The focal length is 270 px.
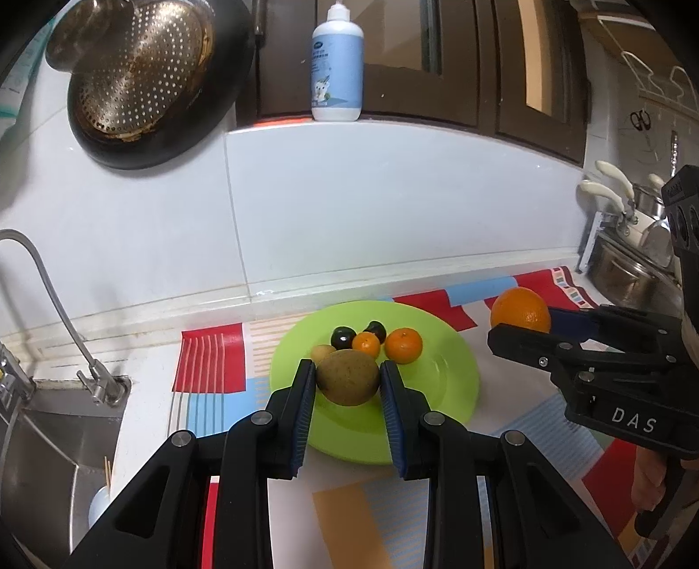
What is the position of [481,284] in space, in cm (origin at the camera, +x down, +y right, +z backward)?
(-0.2, 21.8, -41.2)

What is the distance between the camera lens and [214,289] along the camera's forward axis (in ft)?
1.045

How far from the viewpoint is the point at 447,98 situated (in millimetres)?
326

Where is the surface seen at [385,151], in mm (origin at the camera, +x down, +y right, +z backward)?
(-156, 43, -289)

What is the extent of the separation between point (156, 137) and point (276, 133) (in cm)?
12.6

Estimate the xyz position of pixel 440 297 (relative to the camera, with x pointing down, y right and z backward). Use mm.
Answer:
(18, 134, -385)

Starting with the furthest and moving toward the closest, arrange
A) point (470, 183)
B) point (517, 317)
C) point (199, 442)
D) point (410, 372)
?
point (470, 183), point (410, 372), point (517, 317), point (199, 442)

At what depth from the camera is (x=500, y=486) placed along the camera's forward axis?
4.9 centimetres

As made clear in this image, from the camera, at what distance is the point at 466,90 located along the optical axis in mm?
323

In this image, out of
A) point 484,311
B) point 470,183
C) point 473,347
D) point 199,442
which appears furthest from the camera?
point 484,311

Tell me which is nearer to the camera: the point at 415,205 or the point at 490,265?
the point at 415,205

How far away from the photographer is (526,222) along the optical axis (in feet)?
1.328

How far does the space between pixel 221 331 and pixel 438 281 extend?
12.36 inches

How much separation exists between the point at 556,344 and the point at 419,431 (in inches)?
3.23

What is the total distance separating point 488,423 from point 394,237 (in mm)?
253

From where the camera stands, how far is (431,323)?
328 millimetres

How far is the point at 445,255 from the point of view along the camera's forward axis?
0.393 meters

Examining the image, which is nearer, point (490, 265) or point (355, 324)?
point (355, 324)

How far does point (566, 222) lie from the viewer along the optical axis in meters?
0.438

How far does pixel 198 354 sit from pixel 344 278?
21.4 cm

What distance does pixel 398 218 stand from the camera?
1.115ft

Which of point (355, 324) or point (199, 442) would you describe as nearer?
point (199, 442)

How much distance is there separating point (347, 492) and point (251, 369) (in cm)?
17.3
